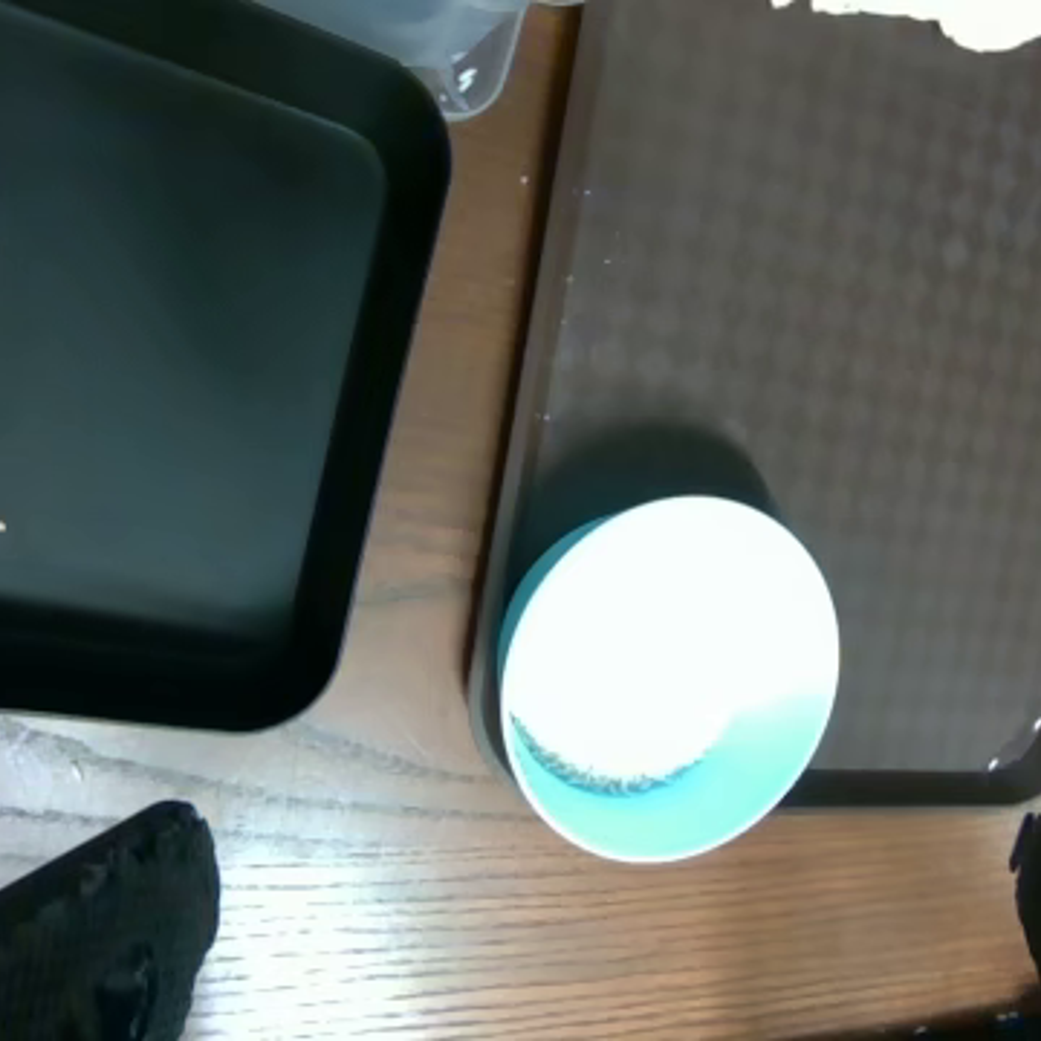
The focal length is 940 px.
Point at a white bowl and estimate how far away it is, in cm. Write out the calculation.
Location: (669, 640)
Endpoints: (669, 501), (669, 860)
Apparent size = 860 - 501 = 359 px
Physical size ≈ 12.2 cm
Distance = focal length × physical size / apparent size = 940 × 12.2 / 359 = 31.9 cm
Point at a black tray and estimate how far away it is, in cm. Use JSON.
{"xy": [65, 212], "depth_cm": 25.4}
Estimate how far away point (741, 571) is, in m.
0.327
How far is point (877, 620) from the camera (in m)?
0.387
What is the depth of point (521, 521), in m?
0.317
